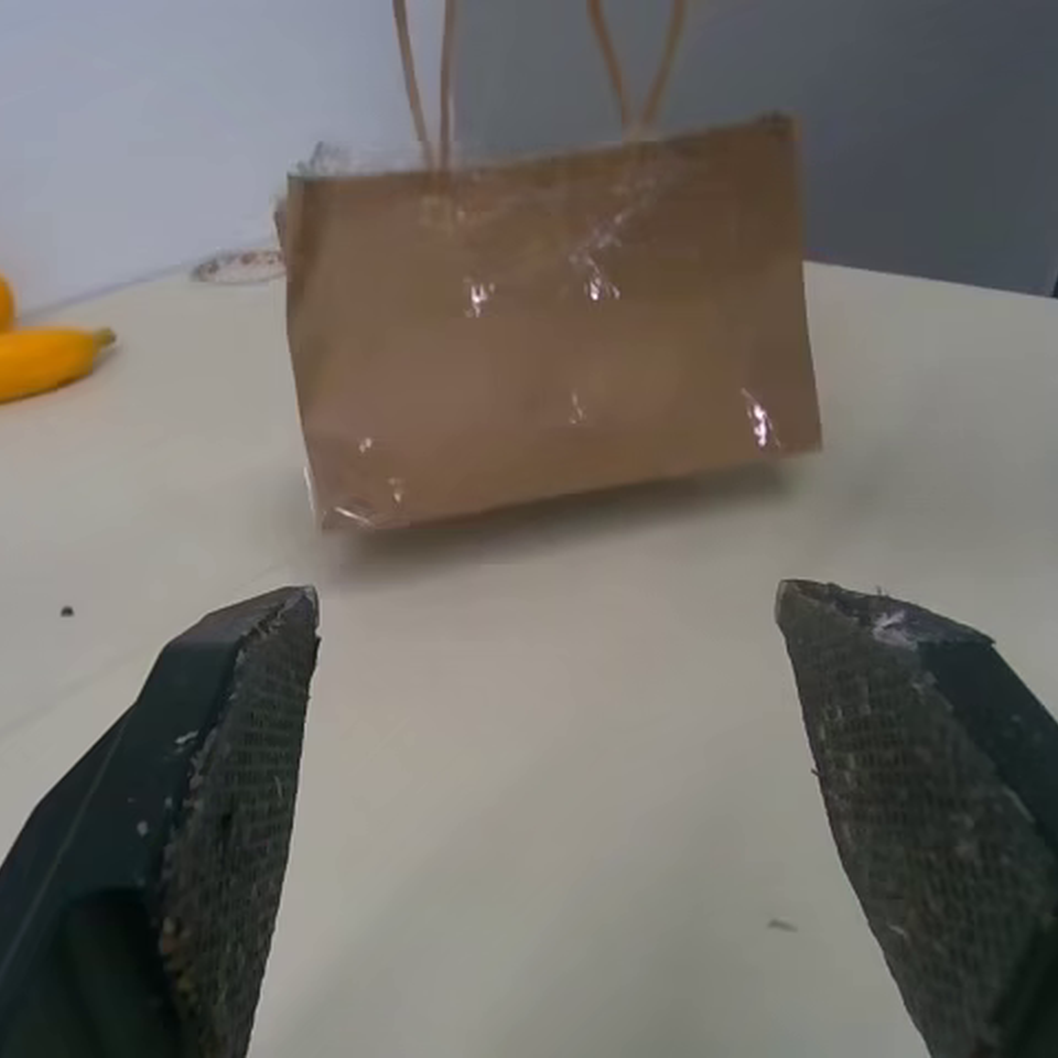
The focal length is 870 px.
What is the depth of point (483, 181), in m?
0.322
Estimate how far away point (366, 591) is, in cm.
32.2
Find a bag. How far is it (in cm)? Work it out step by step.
Pixel: (516, 331)
Edges: (287, 272), (801, 229)
Span in pixels = √((801 - 287)² + (272 - 229)²) = 516 px
Physical span ≈ 19.6 cm
Distance = focal length · physical span / span in pixels = 870 · 19.6 / 516 = 33.0 cm
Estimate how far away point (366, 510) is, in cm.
31.4
